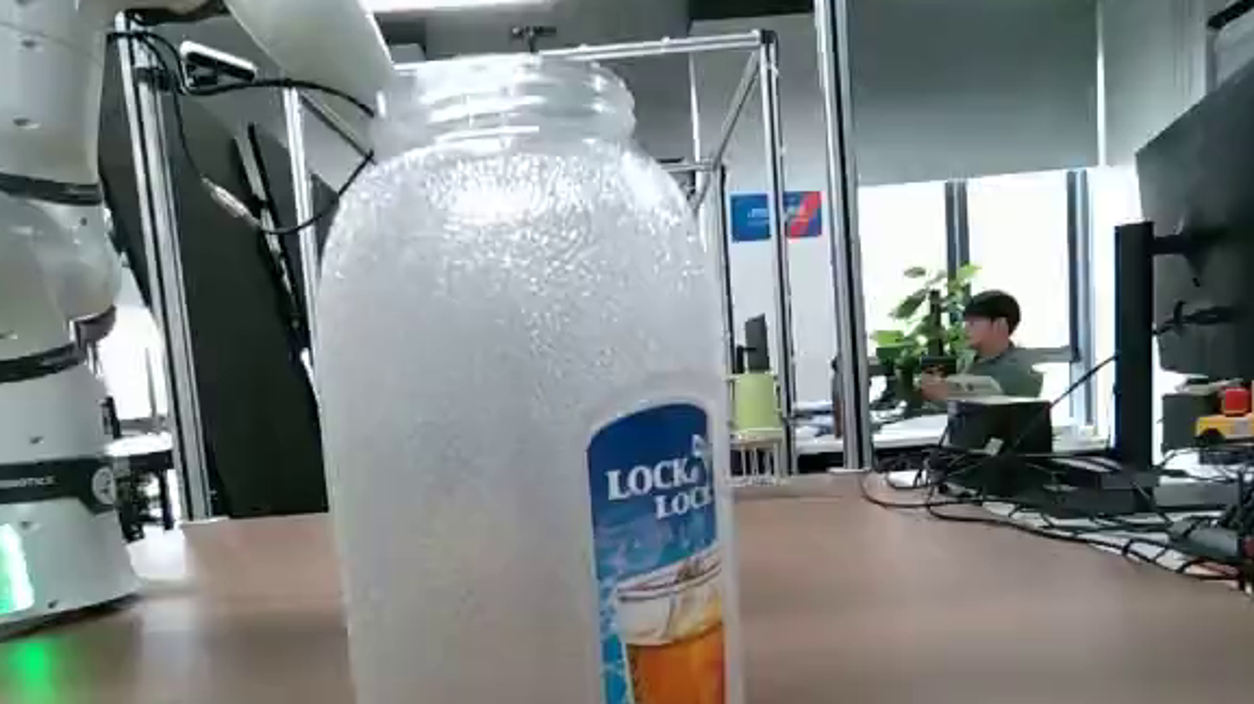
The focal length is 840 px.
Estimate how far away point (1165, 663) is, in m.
0.473
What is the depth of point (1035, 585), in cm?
65.3
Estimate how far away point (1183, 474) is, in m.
1.114
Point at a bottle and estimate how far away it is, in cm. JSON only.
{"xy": [535, 492], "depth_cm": 15.3}
